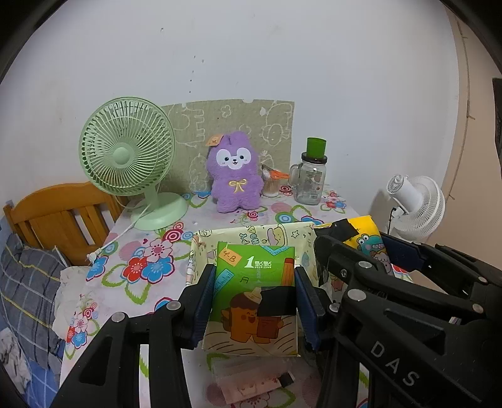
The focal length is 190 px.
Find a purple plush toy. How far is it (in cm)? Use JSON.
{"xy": [232, 163], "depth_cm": 47.5}
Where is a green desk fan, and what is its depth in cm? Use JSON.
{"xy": [126, 146], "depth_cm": 28.1}
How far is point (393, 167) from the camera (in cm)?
68.2
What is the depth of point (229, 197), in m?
0.484
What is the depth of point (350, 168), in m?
0.653
